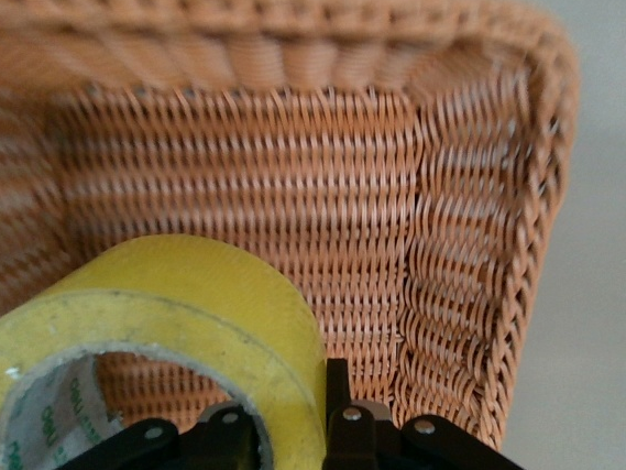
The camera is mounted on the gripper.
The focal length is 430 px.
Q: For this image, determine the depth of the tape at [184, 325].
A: Approximately 107 millimetres
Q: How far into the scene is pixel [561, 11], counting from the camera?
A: Approximately 196 millimetres
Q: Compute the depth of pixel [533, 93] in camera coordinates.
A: Approximately 152 millimetres
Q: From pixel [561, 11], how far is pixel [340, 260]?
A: Approximately 162 millimetres
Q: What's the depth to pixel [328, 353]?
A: Approximately 237 millimetres
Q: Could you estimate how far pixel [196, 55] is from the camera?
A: Approximately 160 millimetres
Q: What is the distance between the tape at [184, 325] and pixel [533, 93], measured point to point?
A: Approximately 143 millimetres
